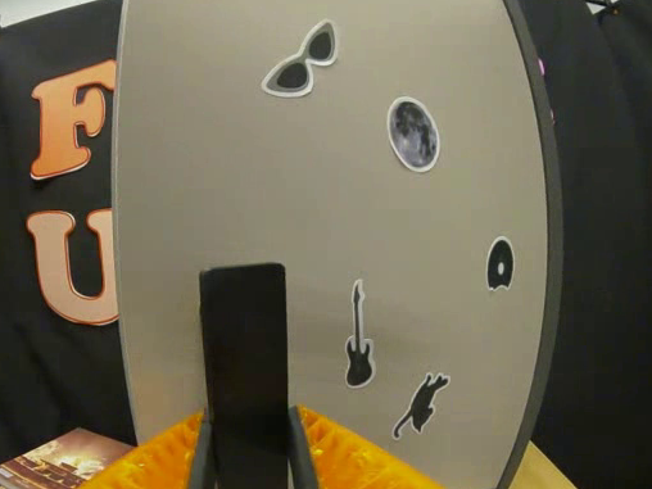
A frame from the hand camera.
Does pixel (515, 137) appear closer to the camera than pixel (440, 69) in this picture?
no
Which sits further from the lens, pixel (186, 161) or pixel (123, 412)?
pixel (123, 412)
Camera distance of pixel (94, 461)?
564 mm
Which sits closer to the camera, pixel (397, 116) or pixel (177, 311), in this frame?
pixel (177, 311)
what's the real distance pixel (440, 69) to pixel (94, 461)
809 mm
